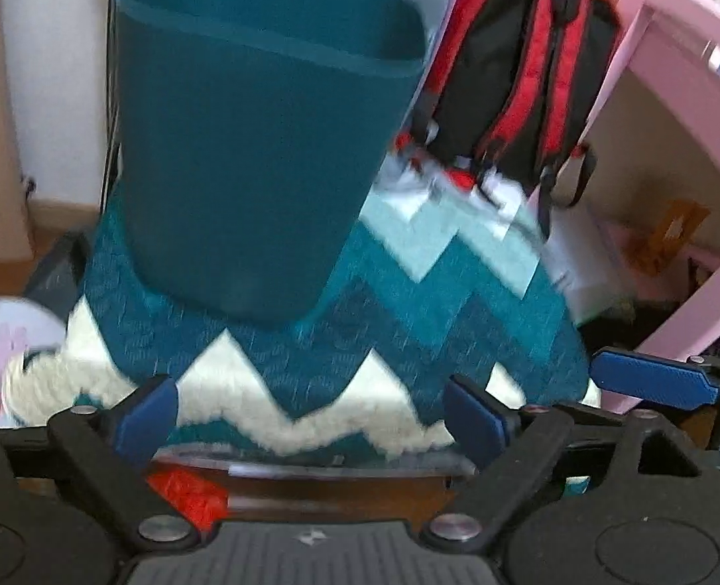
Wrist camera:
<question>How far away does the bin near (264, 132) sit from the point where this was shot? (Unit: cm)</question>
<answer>30.6cm.</answer>
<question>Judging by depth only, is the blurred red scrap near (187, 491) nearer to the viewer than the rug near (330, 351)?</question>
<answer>No.</answer>
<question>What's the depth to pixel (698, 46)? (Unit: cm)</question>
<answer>51.4cm.</answer>
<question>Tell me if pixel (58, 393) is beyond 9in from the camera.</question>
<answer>Yes.</answer>
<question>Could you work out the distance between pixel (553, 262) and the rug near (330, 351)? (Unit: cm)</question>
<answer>37.6cm.</answer>
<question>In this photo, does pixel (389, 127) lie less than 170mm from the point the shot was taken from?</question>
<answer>No.</answer>
